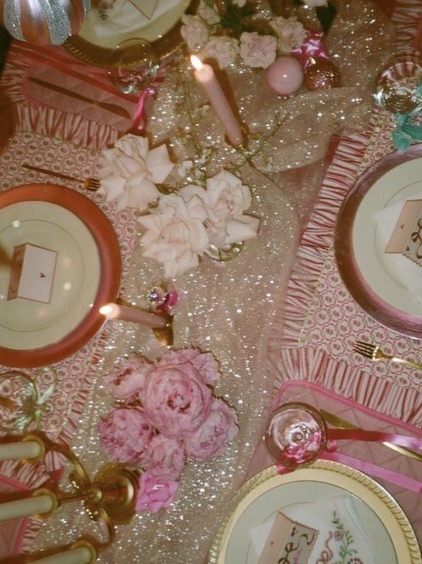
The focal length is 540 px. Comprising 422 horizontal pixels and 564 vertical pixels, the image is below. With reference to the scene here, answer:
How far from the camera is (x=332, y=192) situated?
1.11 metres

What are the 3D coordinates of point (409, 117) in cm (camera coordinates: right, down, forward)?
(39, -33, 106)

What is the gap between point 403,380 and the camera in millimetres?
1058

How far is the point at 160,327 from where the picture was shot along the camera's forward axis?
1.10 metres

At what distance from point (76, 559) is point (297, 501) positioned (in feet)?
1.40

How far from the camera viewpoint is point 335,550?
1.01 meters

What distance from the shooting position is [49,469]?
1.15 metres

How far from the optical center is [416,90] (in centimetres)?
108

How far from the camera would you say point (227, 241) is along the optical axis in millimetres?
1008

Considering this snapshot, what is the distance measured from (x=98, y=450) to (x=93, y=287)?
0.34m

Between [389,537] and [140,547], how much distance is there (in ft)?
1.62

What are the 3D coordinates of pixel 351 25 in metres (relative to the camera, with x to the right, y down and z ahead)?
(0.29, -0.53, 1.12)

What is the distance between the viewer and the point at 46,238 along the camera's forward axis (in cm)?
113

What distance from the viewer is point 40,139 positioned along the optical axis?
1.21 m

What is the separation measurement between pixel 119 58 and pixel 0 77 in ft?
1.02

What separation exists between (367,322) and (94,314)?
1.81 ft

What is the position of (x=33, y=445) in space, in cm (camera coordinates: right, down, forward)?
(-33, 31, 101)

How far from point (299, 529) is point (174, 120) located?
87 centimetres
